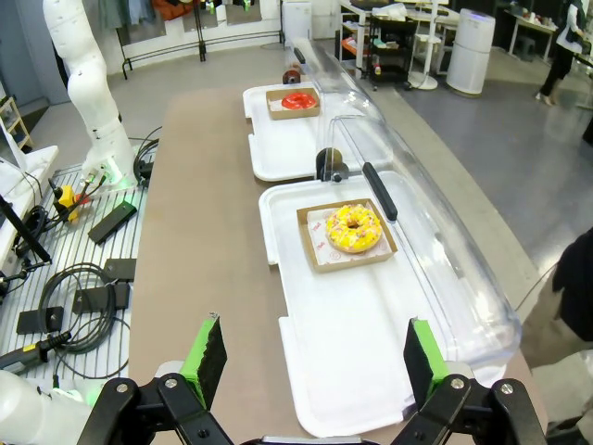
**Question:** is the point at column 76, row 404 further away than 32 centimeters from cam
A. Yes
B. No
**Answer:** A

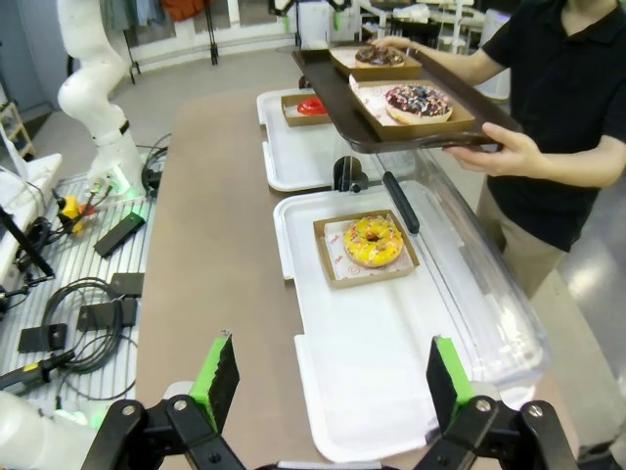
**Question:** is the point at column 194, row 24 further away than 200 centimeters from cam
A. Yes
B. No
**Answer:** A

